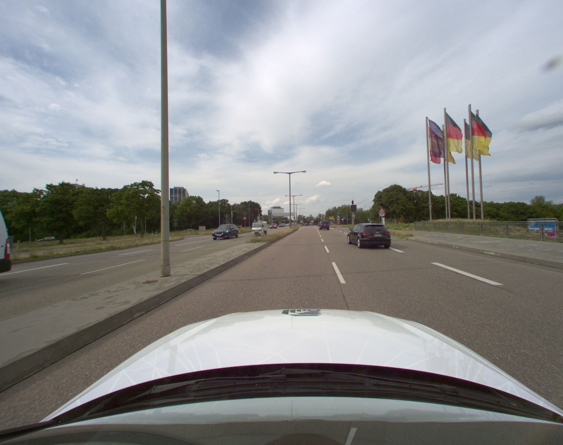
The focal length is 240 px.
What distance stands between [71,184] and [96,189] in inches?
377

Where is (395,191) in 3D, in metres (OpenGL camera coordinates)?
(33.43, 8.89, -66.31)

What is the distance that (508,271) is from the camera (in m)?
6.51

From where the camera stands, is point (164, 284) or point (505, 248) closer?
point (164, 284)

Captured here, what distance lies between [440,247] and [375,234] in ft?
14.1

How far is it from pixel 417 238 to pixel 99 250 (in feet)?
76.5

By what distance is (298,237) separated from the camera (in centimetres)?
2372

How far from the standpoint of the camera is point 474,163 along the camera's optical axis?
35.5 m

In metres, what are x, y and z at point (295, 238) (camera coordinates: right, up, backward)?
(1.41, -1.47, -21.64)

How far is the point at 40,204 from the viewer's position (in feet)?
161

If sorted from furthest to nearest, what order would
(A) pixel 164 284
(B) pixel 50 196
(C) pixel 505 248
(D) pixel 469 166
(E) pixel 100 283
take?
(B) pixel 50 196 → (D) pixel 469 166 → (C) pixel 505 248 → (E) pixel 100 283 → (A) pixel 164 284

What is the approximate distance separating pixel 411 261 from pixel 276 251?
6436 mm

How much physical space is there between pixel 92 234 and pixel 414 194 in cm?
10357

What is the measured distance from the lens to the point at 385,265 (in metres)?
7.79

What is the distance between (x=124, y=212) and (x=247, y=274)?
50.5 meters

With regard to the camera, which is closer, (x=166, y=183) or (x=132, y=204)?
(x=166, y=183)

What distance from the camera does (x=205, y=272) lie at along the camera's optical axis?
6.48m

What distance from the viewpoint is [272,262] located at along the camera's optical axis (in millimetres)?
8944

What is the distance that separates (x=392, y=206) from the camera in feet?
246

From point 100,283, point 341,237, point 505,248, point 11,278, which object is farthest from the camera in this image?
point 341,237

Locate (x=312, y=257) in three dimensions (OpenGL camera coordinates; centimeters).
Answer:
(139, -147, -1004)

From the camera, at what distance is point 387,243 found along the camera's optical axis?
1181 centimetres

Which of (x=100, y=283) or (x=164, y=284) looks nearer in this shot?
(x=164, y=284)
